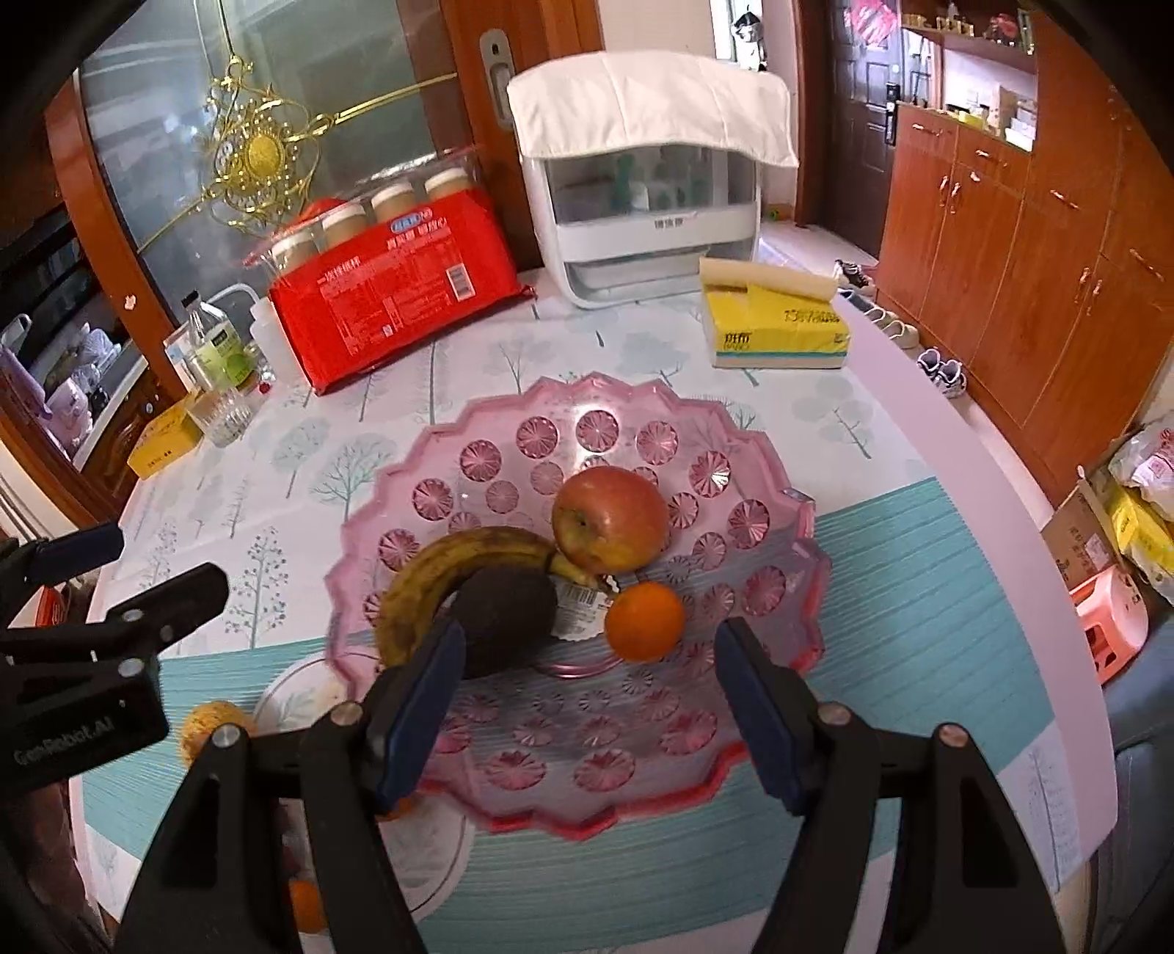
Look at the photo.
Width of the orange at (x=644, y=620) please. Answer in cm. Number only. 4.3
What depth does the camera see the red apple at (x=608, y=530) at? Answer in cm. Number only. 24.7
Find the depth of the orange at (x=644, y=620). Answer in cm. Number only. 22.5
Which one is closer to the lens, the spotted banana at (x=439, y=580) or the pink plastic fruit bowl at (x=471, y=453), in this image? spotted banana
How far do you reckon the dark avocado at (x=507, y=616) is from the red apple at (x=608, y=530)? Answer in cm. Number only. 7.2
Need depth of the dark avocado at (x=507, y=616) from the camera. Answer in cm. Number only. 22.6
